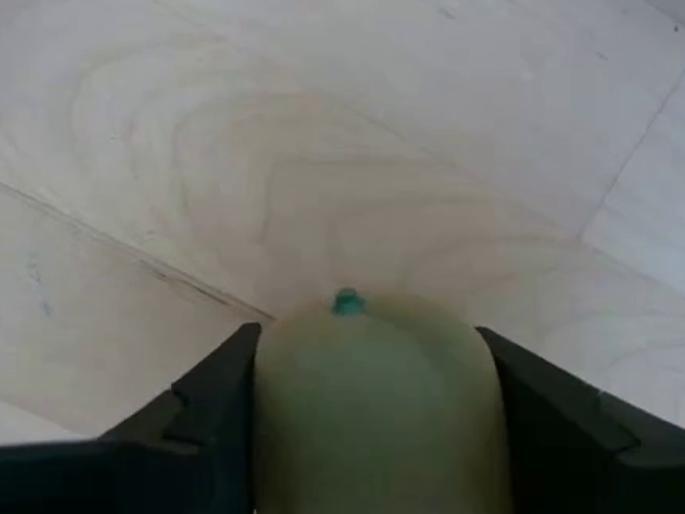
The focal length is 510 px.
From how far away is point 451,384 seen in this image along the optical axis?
7.7 centimetres

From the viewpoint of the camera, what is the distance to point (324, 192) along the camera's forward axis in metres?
0.103

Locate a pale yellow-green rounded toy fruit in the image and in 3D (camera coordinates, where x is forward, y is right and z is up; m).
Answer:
(377, 401), at (0.074, 0.005, -0.021)

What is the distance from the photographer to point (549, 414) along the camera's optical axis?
7.2 cm

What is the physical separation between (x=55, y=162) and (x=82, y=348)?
3.9 centimetres

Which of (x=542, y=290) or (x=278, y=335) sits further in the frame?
(x=542, y=290)

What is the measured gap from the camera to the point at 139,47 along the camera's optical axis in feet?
0.309

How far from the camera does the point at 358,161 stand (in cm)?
10.2

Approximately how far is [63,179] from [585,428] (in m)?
0.100

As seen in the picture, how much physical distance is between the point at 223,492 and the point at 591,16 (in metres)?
0.105

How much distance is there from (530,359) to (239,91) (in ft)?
0.238

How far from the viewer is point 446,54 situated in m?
0.098

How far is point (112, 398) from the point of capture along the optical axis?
4.33 inches

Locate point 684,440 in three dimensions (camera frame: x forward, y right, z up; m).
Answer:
(0.062, 0.041, -0.022)

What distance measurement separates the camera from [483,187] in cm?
10.5

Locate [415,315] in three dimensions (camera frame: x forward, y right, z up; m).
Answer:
(0.082, 0.012, -0.009)
